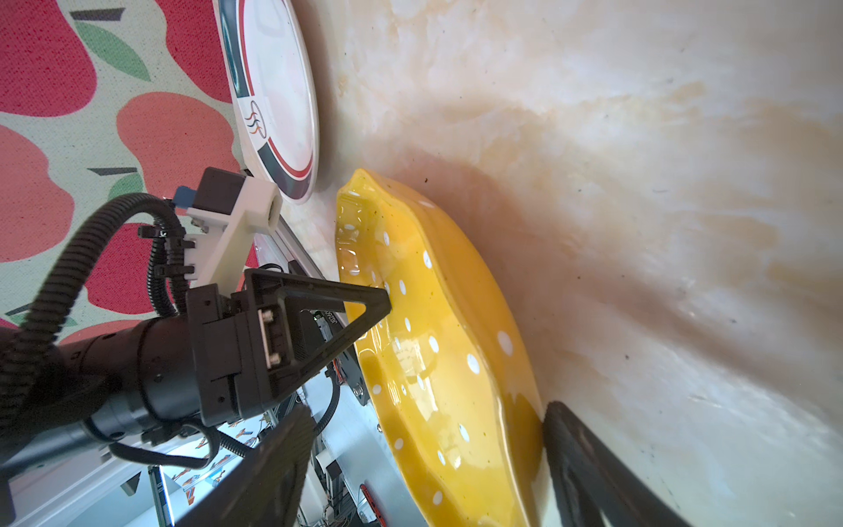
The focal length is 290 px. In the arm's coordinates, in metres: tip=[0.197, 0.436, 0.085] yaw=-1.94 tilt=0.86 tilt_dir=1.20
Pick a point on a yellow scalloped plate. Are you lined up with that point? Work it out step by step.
Yellow scalloped plate: at (443, 355)
Spot straight below the gripper: (534, 323)
Offset right in the image ≈ -0.038 m
Offset up in the image ≈ -0.035 m
Image right, in the arm's axes = (cos(yaw), sin(yaw)) = (cos(-1.94), sin(-1.94)) = (-0.361, -0.933)
Image up, in the arm's axes = (-sin(yaw), cos(yaw)) = (0.933, -0.361)
Move = offset right · image right + offset up · image up = -0.038 · (-0.361, -0.933) + (-0.035) · (0.933, -0.361) = (-0.019, 0.048) m
New position = tip + move = (0.197, 0.436) + (-0.019, 0.048) = (0.178, 0.484) m
Distance to move = √((-0.019)² + 0.048²) = 0.052 m
Lined up (within 0.02 m)? 0.052 ≥ 0.02, so no
